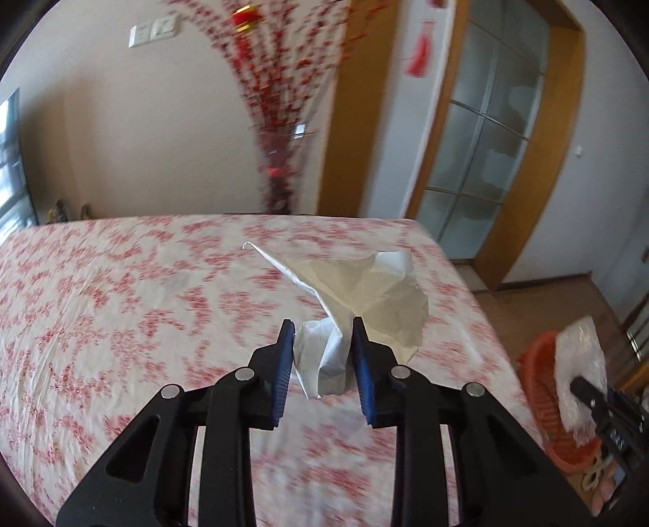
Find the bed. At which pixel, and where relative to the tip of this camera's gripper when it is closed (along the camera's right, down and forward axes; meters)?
(122, 304), offset (-0.255, 0.017, 0.108)

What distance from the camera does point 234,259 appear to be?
0.337 m

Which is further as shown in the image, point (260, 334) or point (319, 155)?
point (319, 155)

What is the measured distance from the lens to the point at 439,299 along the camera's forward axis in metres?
0.332

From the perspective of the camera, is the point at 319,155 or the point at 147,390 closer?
the point at 147,390

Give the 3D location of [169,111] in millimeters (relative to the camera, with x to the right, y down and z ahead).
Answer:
(-487, -482, 569)

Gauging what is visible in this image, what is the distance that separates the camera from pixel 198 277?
0.300 metres

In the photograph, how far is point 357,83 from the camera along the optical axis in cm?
61.1

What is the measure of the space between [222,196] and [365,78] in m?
0.617

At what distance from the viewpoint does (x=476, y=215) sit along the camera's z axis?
1435 millimetres

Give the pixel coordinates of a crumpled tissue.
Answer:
(357, 296)

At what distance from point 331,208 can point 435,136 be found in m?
0.475

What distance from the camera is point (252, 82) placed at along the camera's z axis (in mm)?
340

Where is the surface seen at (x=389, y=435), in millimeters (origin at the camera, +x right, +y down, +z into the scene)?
(60, 157, 184)

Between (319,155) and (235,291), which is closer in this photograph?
(235,291)

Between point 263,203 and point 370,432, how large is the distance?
0.479m

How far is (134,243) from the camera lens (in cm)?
32.7

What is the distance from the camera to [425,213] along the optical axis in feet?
4.482

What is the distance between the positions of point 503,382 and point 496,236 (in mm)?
1615
